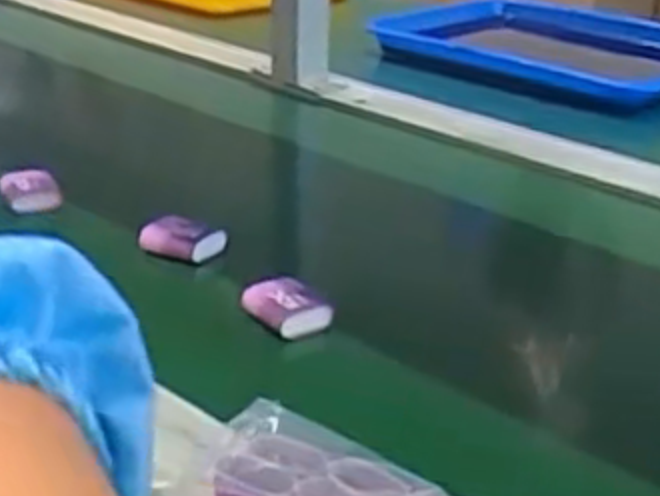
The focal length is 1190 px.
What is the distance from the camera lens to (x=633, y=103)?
3.371 feet

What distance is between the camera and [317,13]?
1.438 m

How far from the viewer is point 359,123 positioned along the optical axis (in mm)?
1031

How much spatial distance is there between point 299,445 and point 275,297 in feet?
0.656

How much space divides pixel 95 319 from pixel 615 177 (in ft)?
2.010

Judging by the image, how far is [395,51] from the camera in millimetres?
1188

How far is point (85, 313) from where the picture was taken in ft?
1.032

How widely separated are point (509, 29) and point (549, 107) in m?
0.315

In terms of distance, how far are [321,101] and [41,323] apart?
78.5 centimetres

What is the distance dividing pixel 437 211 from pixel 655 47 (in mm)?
448

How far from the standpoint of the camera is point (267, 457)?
44.9 centimetres

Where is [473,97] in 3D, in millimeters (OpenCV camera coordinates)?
(134, -142, 1111)

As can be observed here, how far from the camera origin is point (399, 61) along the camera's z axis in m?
1.178

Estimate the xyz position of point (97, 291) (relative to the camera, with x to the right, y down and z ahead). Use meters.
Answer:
(-0.061, 0.011, 0.316)

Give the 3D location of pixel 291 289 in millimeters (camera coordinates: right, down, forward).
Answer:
(-21, 22, 649)

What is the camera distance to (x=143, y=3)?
55.29 inches

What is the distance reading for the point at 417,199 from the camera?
0.922 metres
